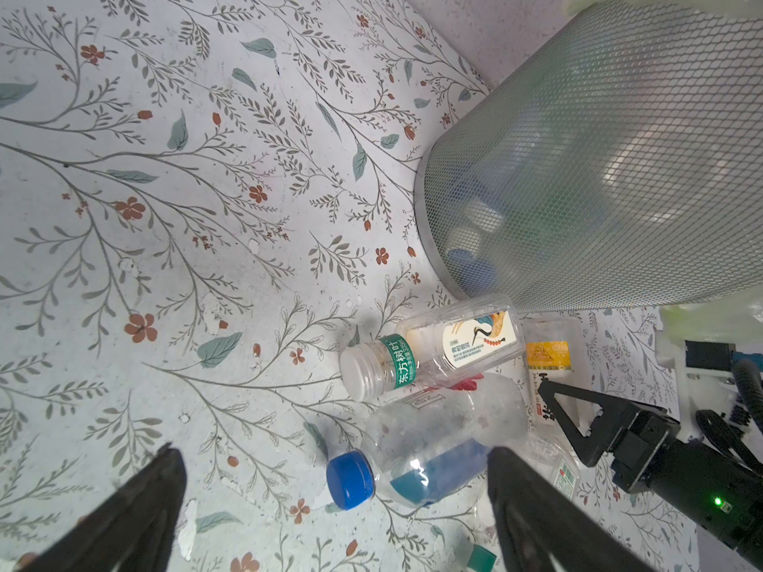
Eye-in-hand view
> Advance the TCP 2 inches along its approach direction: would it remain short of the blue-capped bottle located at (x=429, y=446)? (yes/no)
Yes.
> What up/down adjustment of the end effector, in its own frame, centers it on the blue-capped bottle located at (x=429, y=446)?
4.2 inches down.
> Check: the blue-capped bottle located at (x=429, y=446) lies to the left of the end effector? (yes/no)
No.
